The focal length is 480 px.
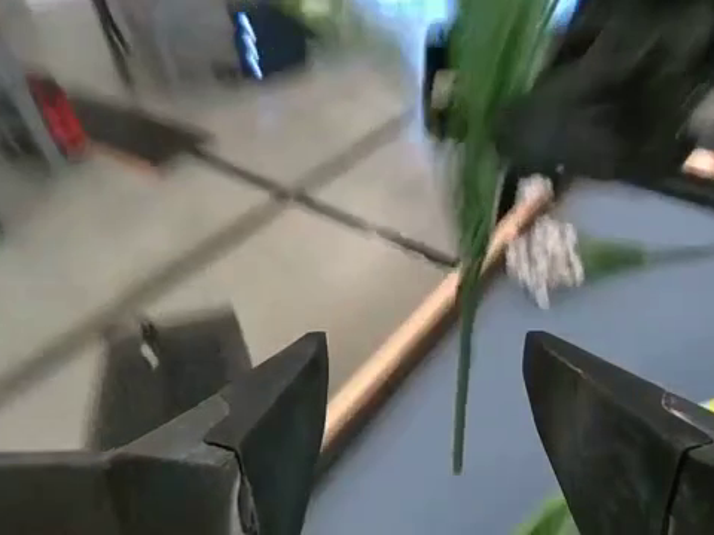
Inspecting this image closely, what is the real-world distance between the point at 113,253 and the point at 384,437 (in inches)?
73.18

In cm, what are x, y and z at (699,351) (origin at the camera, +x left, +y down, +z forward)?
(-37.1, 9.1, 49.7)

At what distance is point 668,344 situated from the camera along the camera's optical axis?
508mm

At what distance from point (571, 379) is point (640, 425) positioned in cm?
1.8

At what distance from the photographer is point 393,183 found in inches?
91.40

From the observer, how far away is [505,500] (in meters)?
0.40

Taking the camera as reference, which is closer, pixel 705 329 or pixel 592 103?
pixel 592 103

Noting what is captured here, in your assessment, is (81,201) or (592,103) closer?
(592,103)

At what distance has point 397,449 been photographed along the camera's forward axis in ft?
1.43

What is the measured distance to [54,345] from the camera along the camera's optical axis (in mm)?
1642

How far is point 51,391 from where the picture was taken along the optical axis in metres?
1.50

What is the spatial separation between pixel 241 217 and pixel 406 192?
76.0cm

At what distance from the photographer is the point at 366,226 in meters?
2.07

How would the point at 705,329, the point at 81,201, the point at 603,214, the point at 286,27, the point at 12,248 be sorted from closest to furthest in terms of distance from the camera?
the point at 705,329
the point at 603,214
the point at 12,248
the point at 81,201
the point at 286,27

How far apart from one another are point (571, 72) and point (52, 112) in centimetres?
285.9

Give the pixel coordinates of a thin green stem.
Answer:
(466,283)

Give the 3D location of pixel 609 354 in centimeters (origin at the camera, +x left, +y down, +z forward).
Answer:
(-27.2, 9.4, 50.3)

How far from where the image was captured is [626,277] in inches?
23.25
